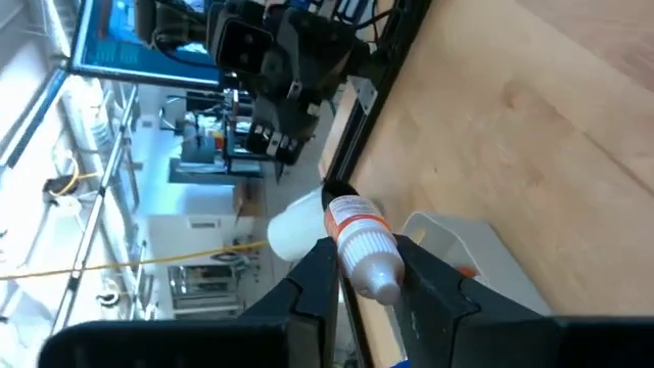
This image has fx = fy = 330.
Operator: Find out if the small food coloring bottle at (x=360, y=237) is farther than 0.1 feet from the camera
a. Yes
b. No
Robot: a. Yes
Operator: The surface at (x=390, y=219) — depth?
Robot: 2 feet.
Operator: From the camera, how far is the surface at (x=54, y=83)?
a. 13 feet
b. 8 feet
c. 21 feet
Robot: a. 13 feet
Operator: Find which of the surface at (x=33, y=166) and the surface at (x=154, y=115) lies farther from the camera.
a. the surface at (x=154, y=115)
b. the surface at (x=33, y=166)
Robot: a. the surface at (x=154, y=115)
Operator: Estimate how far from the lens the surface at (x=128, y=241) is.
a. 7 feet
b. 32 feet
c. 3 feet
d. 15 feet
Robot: d. 15 feet
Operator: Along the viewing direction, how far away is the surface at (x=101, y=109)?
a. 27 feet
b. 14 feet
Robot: b. 14 feet
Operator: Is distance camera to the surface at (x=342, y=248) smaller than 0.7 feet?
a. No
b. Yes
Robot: b. Yes
